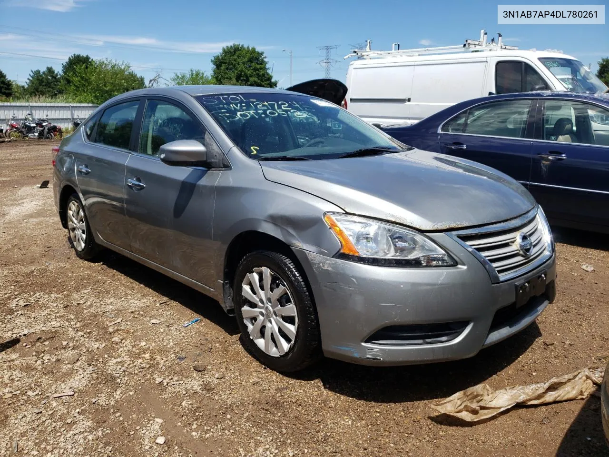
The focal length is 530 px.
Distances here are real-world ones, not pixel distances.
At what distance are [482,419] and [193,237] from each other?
2.04 m

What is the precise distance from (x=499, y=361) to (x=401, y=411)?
32.4 inches

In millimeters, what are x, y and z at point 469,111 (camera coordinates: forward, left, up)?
(6238, -1946, 1381)

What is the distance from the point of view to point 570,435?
2504 mm

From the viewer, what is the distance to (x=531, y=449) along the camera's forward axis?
2426 mm

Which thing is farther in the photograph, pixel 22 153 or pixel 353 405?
pixel 22 153

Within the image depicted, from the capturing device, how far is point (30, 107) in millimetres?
28188

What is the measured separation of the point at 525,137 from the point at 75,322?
189 inches

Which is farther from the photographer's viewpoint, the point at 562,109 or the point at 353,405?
the point at 562,109

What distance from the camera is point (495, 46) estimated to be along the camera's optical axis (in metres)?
9.54

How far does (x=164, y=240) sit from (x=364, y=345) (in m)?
1.81

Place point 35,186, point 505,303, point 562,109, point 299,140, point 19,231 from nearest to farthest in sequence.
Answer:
point 505,303 < point 299,140 < point 562,109 < point 19,231 < point 35,186

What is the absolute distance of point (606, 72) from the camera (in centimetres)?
6344

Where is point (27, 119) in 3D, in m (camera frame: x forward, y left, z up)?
(26.70, 13.94, 5.48)

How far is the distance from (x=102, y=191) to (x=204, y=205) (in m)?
1.58

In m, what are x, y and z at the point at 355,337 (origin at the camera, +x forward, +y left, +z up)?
(2.64, -0.25, -0.54)

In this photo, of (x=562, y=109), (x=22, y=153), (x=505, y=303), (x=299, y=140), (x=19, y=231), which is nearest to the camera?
(x=505, y=303)

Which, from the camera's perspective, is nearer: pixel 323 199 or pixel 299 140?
pixel 323 199

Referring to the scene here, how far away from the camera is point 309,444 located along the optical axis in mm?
2516

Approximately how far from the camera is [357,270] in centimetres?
257

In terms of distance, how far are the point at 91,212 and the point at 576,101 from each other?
196 inches

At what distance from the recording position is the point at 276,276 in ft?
9.74

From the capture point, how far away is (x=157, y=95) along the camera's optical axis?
419 centimetres
